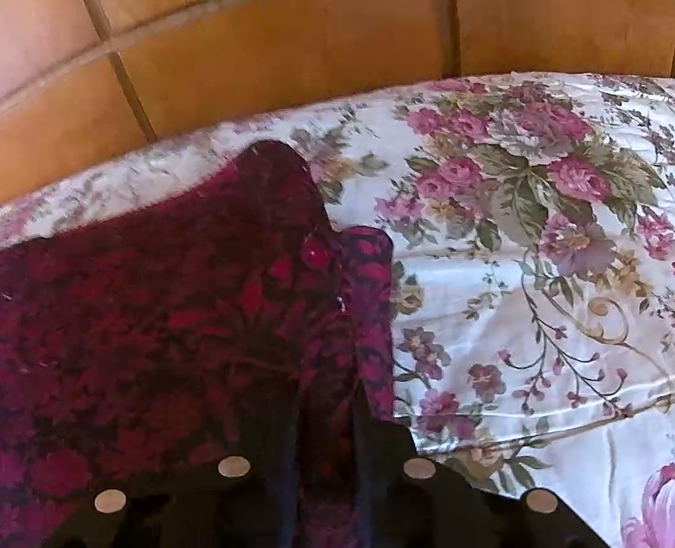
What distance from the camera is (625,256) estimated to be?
0.690 feet

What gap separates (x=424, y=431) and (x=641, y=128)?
0.372m

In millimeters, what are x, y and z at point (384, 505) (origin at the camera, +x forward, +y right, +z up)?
(68, 10, -45)

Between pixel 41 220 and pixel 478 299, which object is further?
pixel 41 220

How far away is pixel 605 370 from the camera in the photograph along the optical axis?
0.163m

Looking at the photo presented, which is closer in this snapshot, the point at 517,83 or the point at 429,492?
the point at 429,492

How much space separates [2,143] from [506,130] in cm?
65.8

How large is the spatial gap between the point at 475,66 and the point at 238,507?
1.649 ft

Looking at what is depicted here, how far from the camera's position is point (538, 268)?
215mm

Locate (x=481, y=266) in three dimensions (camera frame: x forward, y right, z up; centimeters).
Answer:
(22.2, 8.3, 0.5)

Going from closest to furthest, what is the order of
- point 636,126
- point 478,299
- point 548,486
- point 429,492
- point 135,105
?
point 429,492 < point 548,486 < point 478,299 < point 636,126 < point 135,105

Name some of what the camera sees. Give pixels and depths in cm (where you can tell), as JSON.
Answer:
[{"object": "cloth", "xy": [367, 314]}, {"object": "cream floral bedspread", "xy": [615, 314], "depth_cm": 18.4}]

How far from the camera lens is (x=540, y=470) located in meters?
0.139

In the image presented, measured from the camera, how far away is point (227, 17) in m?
0.365

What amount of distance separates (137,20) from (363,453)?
1.587 feet

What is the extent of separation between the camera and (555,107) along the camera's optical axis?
32.8 cm

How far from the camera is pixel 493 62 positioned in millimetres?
418

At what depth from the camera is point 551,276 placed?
21.0 centimetres
